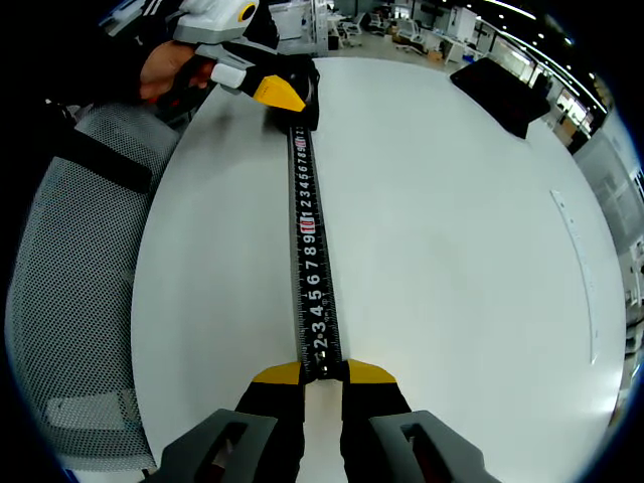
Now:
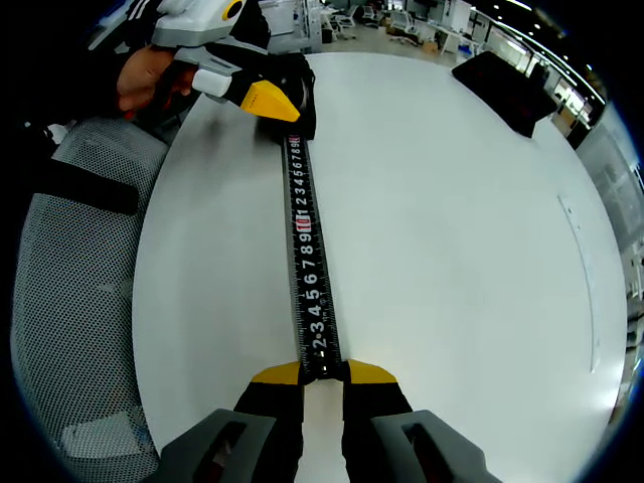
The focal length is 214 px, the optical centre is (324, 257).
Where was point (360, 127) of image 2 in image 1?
[361, 124]
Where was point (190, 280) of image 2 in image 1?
[193, 251]
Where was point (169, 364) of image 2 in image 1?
[163, 333]
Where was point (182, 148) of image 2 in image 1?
[195, 134]
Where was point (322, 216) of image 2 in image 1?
[322, 197]
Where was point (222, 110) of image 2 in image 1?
[234, 102]
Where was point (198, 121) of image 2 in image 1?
[211, 111]
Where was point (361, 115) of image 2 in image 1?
[363, 114]
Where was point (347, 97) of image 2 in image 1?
[351, 97]
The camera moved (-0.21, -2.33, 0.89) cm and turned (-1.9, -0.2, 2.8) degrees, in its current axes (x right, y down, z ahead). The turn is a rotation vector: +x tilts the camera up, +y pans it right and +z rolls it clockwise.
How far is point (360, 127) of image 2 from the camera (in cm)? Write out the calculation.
Same point in image 1: (361, 124)
Lens distortion: too large to triangulate
Estimated depth ≈ 18.9 cm
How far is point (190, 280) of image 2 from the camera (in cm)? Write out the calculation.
Same point in image 1: (193, 251)
Lens distortion: too large to triangulate
Estimated depth ≈ 14.6 cm
